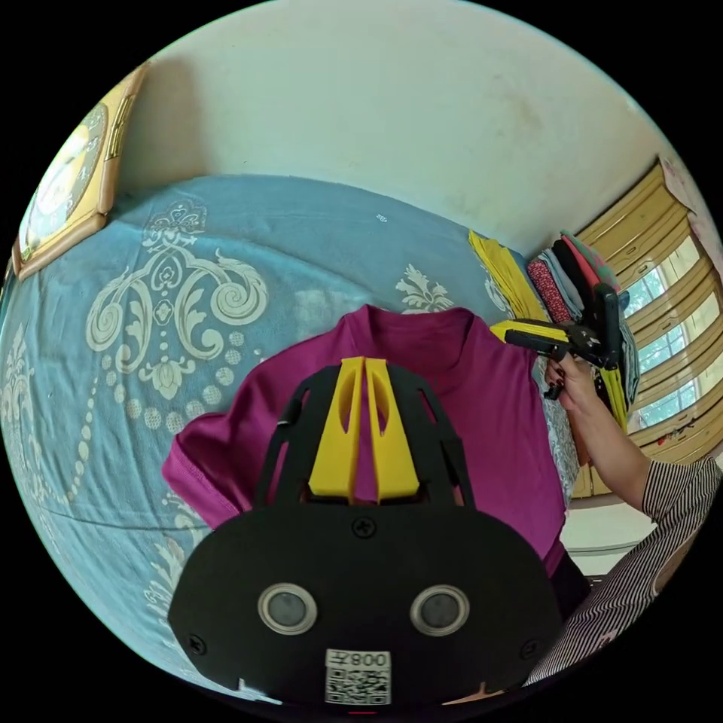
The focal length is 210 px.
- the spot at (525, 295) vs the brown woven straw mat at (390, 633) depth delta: Brown woven straw mat not visible.
- the purple vest at (482, 407) depth (from camera): 39.7cm.
